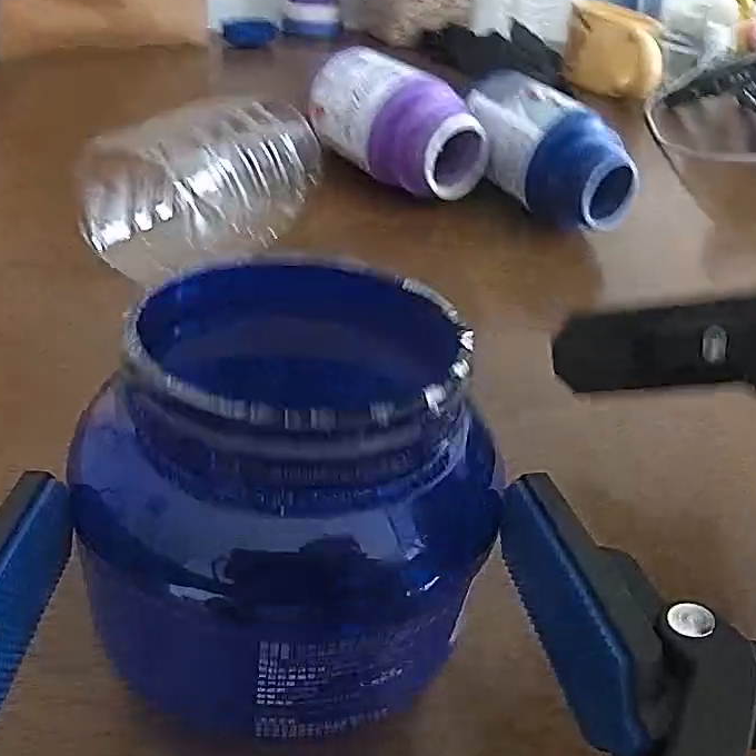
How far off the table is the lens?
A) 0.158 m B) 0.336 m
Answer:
A) 0.158 m
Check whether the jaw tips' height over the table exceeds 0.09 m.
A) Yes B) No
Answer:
B) No
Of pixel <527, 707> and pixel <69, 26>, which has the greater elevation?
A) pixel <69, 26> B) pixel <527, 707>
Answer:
A) pixel <69, 26>
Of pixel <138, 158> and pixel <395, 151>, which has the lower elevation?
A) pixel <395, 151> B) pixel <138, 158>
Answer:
A) pixel <395, 151>
